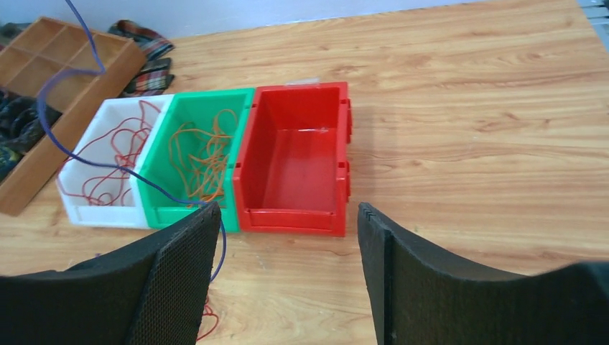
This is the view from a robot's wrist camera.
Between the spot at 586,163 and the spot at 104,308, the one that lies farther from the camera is the spot at 586,163.
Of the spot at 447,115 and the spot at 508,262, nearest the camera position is the spot at 508,262.
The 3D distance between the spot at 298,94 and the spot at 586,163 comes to 34.0 centimeters.
